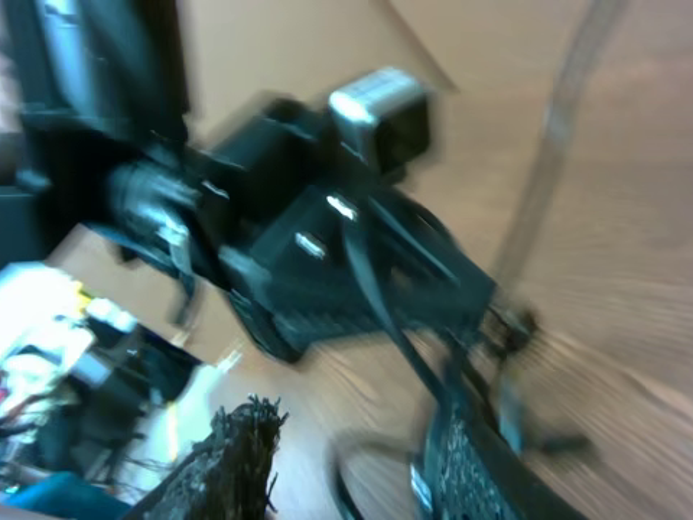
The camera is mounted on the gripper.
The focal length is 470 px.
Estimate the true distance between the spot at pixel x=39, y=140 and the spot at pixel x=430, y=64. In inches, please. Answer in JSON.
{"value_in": 37}
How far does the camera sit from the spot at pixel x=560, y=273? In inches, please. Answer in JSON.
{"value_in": 19}
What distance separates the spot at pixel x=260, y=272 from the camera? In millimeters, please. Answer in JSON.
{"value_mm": 163}
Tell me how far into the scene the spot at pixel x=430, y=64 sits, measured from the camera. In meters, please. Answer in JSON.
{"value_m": 1.00}
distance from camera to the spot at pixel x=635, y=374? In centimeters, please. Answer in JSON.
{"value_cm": 35}
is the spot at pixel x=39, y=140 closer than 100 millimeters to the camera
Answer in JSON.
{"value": false}
